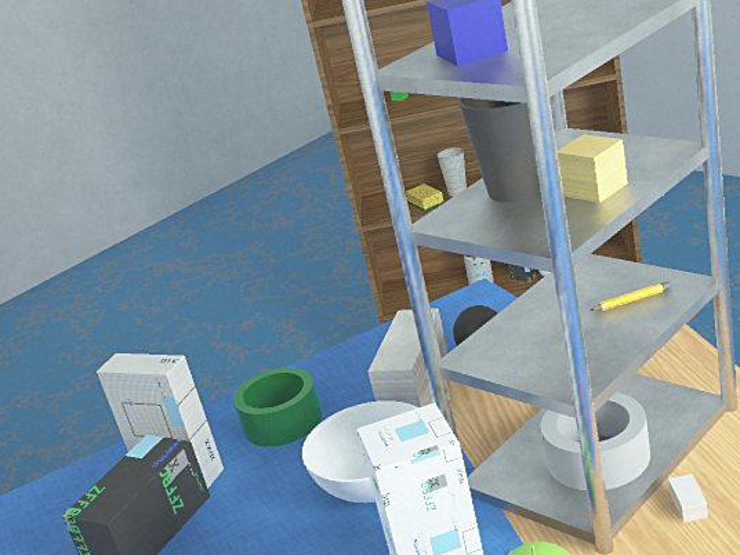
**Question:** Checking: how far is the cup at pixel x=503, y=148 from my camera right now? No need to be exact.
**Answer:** 39 inches

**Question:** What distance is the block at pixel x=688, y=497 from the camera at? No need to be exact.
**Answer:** 41 inches

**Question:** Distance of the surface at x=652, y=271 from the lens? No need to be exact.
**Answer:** 46 inches

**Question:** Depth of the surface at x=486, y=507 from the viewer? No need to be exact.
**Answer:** 45 inches

